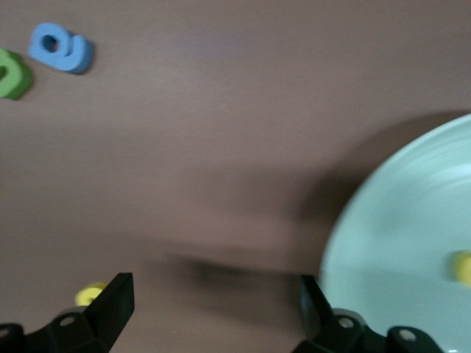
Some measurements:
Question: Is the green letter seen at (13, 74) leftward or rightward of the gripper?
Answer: left

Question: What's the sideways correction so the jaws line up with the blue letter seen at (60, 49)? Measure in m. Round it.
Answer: 0.10 metres left

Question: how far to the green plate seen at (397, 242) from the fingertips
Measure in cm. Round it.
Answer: 11 centimetres

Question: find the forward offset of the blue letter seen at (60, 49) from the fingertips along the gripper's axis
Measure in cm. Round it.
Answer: 2 centimetres

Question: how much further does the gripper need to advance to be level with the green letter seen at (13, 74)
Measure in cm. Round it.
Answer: 3 centimetres

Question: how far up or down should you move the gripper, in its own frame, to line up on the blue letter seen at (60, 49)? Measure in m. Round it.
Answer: 0.14 metres up

